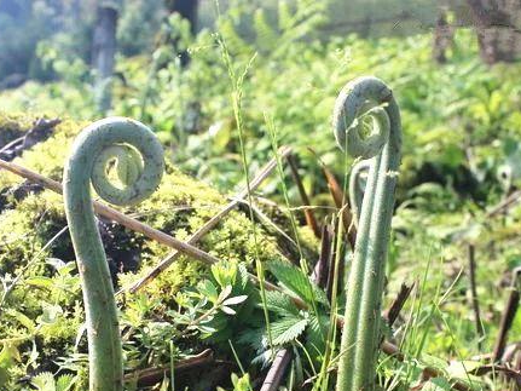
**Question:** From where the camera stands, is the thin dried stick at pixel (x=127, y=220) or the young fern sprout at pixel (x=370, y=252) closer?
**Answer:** Should be the young fern sprout.

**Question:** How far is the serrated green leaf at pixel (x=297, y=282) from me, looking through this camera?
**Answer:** Depth: 62.1 cm.

